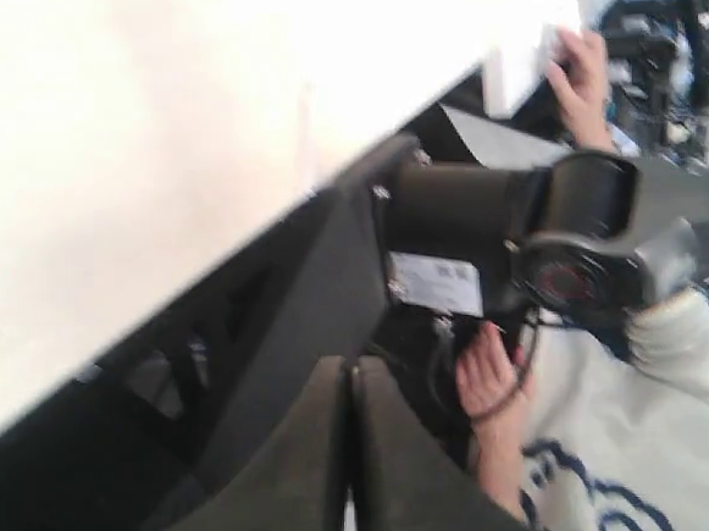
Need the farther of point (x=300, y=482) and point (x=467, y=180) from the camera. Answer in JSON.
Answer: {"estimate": "point (x=467, y=180)"}
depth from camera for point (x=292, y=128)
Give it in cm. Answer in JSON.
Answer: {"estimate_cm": 34.8}
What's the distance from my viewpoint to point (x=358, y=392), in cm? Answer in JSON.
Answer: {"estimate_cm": 10.0}
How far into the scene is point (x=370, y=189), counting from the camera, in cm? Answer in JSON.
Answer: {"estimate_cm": 38.9}
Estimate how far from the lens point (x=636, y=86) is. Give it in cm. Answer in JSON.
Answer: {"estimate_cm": 133.2}
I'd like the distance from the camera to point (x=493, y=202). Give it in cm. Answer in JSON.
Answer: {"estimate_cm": 37.2}
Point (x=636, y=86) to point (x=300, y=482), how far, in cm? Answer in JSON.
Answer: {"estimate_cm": 146.7}
